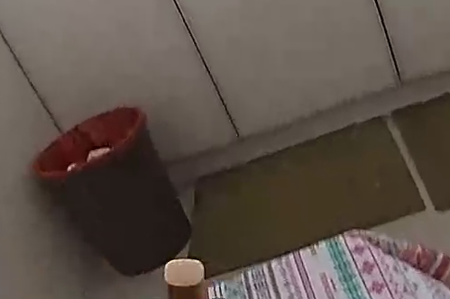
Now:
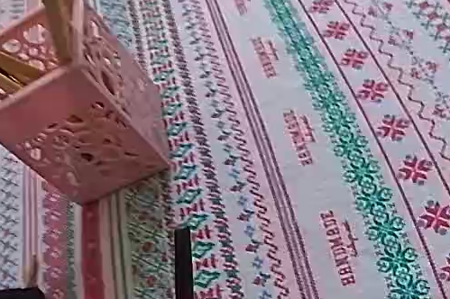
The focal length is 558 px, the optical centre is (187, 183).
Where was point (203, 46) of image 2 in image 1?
out of view
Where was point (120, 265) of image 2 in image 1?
out of view
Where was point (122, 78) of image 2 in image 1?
out of view
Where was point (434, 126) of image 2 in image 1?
out of view
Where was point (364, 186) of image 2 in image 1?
out of view
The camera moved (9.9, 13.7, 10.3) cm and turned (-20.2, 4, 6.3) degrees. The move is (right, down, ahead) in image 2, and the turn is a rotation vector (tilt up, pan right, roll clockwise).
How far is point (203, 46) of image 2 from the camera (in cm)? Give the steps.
Same point in image 1: out of view, so can't triangulate
Estimated depth: about 37.9 cm
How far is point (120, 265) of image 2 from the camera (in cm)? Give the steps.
Same point in image 1: out of view, so can't triangulate
Estimated depth: about 31.1 cm
